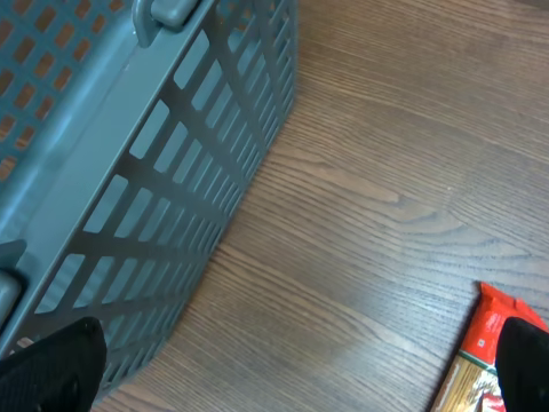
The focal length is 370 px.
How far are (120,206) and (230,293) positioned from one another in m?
0.234

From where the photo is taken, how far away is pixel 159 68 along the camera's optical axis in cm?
12.2

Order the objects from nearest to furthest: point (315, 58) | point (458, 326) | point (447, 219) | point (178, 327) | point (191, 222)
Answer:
1. point (191, 222)
2. point (458, 326)
3. point (447, 219)
4. point (178, 327)
5. point (315, 58)

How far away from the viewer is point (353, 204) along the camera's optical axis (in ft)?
1.231

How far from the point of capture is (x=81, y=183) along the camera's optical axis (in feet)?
0.382

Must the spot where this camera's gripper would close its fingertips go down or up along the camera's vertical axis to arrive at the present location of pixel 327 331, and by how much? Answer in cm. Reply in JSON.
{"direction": "down", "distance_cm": 8.6}

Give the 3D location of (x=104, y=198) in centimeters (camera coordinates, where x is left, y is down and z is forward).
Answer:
(7.1, -0.3, 16.0)

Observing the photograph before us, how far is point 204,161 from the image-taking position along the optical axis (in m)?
0.226

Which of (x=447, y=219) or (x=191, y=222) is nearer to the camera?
(x=191, y=222)

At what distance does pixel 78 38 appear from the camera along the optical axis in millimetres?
397

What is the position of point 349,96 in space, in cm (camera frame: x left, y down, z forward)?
(-8.2, -11.9, 40.0)

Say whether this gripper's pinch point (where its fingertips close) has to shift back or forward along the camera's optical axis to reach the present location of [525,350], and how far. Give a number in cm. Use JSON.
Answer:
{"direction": "back", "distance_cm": 2.1}

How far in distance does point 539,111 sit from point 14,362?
0.450m

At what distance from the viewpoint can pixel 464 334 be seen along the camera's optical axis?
333 mm

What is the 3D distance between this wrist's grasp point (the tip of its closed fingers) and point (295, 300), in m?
0.278

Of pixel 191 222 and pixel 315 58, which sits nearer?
pixel 191 222

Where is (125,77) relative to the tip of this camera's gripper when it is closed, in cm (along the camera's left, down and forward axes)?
(5.3, -7.6, 2.8)

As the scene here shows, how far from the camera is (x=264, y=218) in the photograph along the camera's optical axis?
1.274ft

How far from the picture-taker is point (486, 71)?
0.380 meters

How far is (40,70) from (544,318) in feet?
1.765

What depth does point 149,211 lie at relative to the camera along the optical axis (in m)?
0.188

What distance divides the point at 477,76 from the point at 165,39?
36.9 centimetres

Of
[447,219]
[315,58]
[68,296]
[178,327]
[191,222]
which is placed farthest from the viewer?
[315,58]

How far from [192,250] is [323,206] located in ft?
0.482

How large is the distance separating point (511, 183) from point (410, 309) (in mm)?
161

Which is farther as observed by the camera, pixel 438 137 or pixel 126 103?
pixel 438 137

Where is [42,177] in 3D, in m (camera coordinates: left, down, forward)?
(0.247, -0.030, 0.409)
